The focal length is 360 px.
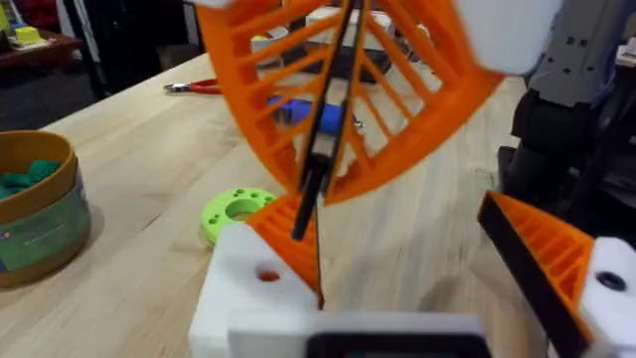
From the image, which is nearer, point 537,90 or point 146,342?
point 146,342

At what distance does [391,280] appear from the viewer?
355 mm

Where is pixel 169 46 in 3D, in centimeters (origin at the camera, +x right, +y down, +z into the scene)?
(-94.7, -88.7, 235.3)

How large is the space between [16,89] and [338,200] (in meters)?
3.87

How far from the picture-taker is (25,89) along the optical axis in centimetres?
299.6

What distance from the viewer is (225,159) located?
0.53 meters

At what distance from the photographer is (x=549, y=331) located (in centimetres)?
14.3

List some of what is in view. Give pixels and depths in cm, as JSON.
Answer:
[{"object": "white holder", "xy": [238, 297], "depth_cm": 9.9}]

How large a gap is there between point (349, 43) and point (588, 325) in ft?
2.46

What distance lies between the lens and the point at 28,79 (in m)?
3.19

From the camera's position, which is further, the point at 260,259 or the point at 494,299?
the point at 494,299

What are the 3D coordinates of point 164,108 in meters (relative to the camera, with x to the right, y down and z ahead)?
(-0.274, -0.134, 0.658)

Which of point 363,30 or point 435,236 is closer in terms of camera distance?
point 363,30

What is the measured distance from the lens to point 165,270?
1.170ft

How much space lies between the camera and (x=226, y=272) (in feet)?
0.35

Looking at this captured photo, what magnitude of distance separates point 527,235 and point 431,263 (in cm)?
21.1

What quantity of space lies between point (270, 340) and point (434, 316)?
0.04 meters

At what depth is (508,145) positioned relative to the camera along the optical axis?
58.4cm
